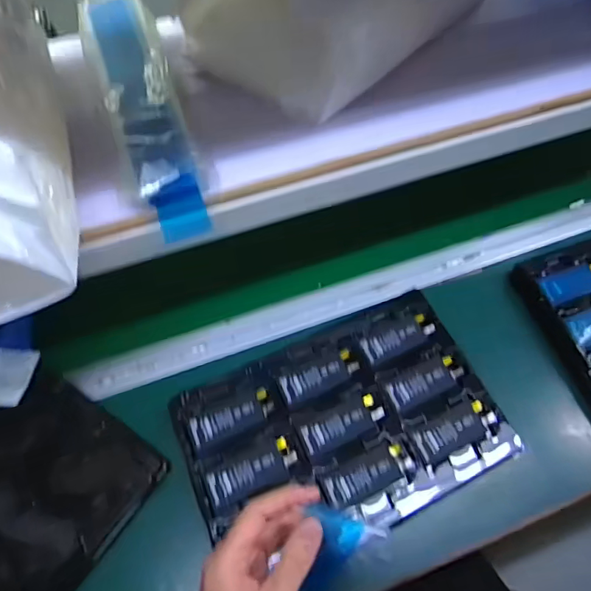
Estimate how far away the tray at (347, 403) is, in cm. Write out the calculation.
Opposite edges: (198, 506), (480, 380)
True size ≈ 35.1 cm
Apparent size = √((480 − 198)² + (506 − 380)²) = 309 px
Focal length ≈ 480 px
Depth = focal length × true size ÷ apparent size = 480 × 35.1 ÷ 309 = 54.5 cm
